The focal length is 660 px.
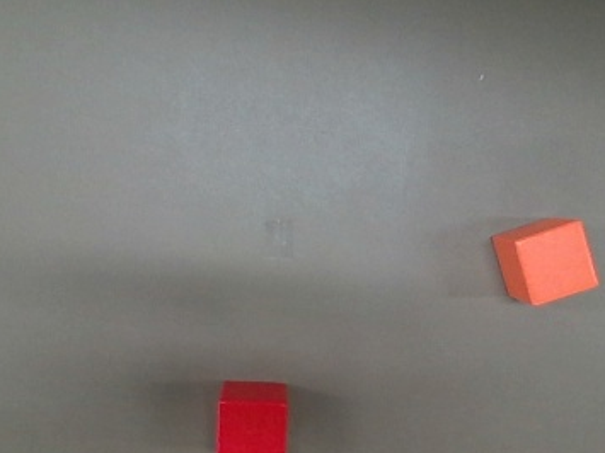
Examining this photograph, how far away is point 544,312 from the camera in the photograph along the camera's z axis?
522 mm

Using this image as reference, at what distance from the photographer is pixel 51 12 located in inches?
19.19

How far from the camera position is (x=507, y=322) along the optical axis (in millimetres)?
520

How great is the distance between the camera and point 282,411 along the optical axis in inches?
18.28

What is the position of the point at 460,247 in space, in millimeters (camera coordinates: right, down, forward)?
(121, 17, 515)

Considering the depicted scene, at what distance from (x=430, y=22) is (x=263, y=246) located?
0.209 metres

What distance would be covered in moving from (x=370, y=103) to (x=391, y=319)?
6.54 inches

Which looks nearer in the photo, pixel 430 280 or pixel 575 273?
pixel 575 273

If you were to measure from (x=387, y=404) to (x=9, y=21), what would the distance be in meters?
0.411

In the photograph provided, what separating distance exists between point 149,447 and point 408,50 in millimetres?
365

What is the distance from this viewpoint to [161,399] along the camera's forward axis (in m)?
0.506

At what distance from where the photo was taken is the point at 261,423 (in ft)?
1.516

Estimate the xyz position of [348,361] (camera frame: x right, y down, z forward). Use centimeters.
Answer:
(3.5, 10.6, 51.4)

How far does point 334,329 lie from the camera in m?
0.512

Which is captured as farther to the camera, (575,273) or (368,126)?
(368,126)

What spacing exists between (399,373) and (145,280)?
21.0 cm

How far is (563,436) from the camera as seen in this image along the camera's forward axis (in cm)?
52.7

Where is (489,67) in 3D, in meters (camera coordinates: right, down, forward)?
(0.140, -0.120, 0.510)

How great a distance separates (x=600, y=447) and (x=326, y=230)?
27.9 cm

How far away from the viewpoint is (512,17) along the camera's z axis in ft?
1.672
